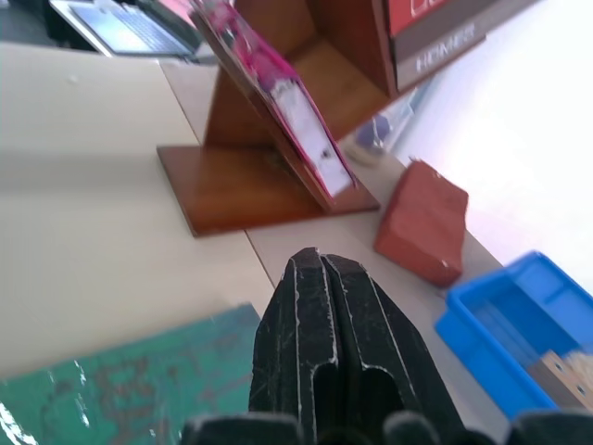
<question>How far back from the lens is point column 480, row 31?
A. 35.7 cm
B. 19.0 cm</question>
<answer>A.</answer>
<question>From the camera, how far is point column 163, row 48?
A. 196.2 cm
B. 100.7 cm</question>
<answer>B.</answer>
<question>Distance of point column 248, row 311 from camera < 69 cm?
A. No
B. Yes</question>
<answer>B.</answer>
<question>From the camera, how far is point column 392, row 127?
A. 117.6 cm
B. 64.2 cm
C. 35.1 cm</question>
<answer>B.</answer>
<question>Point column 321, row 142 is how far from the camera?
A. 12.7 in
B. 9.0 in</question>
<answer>A.</answer>
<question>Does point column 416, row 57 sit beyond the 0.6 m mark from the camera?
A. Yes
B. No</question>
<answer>B.</answer>
